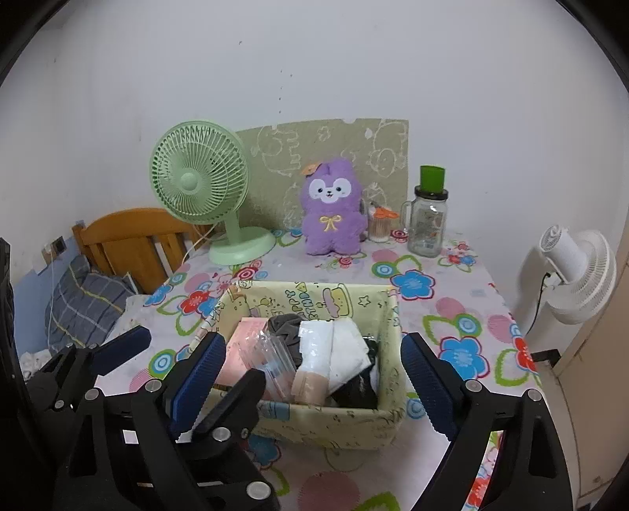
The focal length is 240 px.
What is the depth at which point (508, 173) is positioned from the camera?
17.54 inches

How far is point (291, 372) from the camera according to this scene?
0.213 m

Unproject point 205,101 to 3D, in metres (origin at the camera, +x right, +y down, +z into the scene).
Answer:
(-0.285, -0.448, 0.484)

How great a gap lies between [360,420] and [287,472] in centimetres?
11.9

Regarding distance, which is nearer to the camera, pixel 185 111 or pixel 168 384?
pixel 168 384

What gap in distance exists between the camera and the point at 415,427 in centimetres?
20.2

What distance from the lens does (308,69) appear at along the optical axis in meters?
0.420

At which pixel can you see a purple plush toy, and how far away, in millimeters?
(332,212), 487 millimeters

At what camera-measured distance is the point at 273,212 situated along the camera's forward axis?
643 mm

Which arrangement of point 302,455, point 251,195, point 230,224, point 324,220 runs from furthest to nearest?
point 251,195, point 230,224, point 324,220, point 302,455

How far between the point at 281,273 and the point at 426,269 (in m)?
0.289

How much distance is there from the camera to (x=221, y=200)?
417 millimetres

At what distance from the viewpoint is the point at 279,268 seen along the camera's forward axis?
494mm

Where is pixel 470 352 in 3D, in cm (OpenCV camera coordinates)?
(21.7, 11.4, 26.8)

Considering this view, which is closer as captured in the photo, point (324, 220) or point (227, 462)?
point (227, 462)

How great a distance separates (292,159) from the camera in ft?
1.822

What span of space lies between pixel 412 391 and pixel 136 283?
3.576 feet

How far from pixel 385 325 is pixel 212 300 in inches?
12.53

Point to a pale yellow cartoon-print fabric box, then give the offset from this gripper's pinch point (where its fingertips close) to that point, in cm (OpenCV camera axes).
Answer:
[326,427], offset (1.0, 8.1, 2.4)
